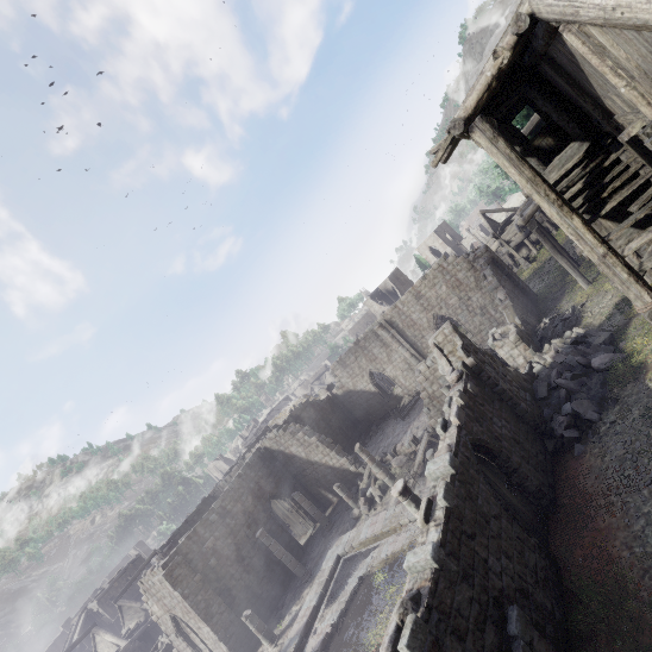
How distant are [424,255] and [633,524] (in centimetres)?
7326

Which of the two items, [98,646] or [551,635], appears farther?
[98,646]

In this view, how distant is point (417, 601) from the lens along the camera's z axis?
6.97 meters

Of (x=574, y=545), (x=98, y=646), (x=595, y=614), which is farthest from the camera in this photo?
(x=98, y=646)

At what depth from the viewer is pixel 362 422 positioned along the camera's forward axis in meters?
37.4

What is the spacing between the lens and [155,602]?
24.0 meters

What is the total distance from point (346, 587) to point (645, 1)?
74.5 ft

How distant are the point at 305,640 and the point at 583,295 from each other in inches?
887

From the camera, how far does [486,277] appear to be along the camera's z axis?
81.4ft

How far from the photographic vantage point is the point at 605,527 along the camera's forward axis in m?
9.55

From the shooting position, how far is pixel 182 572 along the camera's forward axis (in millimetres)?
22010

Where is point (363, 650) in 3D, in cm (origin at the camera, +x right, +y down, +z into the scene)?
(146, 1214, 1477)

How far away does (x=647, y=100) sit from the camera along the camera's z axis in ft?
19.6

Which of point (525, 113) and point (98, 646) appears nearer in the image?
point (525, 113)

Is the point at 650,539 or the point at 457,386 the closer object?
the point at 650,539

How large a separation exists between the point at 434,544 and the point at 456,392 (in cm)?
538

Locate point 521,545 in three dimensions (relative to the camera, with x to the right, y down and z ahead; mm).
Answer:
(4869, 5412, 9419)

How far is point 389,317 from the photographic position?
31576mm

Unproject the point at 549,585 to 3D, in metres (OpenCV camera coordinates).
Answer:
(5.36, 6.20, 9.11)

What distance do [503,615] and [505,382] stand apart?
26.5ft

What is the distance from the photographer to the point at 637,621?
7392mm

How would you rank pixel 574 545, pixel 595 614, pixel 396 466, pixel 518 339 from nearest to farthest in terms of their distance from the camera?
pixel 595 614, pixel 574 545, pixel 518 339, pixel 396 466

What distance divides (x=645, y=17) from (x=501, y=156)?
132 inches
